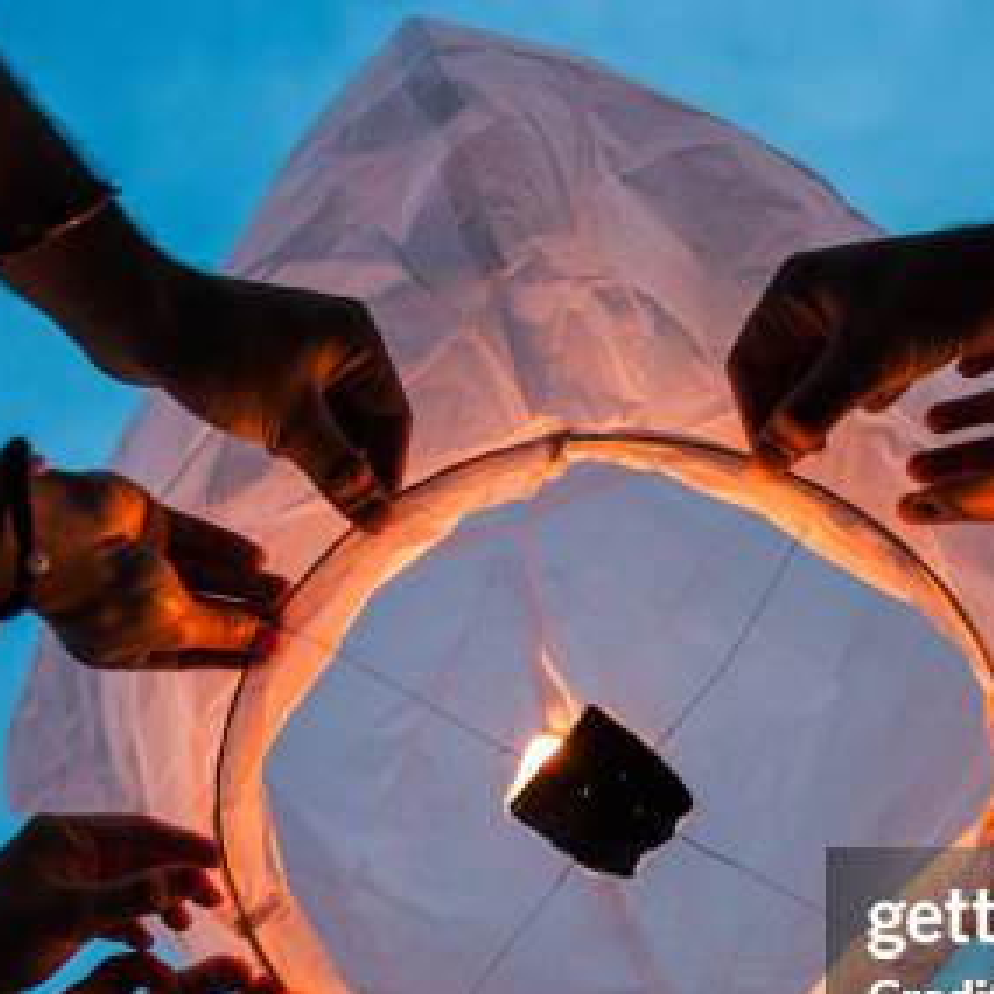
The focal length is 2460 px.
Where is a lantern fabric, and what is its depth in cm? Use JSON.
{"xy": [565, 610], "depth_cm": 116.3}
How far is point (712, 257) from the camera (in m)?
1.035
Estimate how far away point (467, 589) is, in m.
1.164
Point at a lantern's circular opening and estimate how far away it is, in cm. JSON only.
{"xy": [596, 771], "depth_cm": 108.7}
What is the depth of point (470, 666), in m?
1.158
